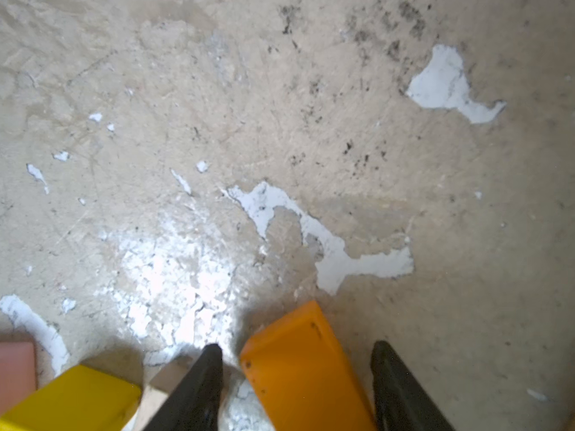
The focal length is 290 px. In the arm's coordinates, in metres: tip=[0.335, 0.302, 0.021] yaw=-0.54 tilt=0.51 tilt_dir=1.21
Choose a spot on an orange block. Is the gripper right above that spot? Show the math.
Orange block: at (296, 366)
Where the gripper would land: (290, 361)
Gap right in the picture ≈ 0.002 m
Gap up in the picture ≈ 0.005 m
Picture right, in the arm's axes = (cos(yaw), sin(yaw)) = (cos(-0.54), sin(-0.54)) = (0.858, -0.514)
Picture up, in the arm's axes = (-sin(yaw), cos(yaw)) = (0.514, 0.858)
Move = gap right × picture right + gap up × picture up = 0.002 × (0.858, -0.514) + 0.005 × (0.514, 0.858) = (0.004, 0.003) m
New position = tip + move = (0.335, 0.302) + (0.004, 0.003) = (0.339, 0.305) m
Length of the move = √(0.004² + 0.003²) = 0.005 m
Lined up (within 0.02 m)? 0.005 < 0.02, so yes
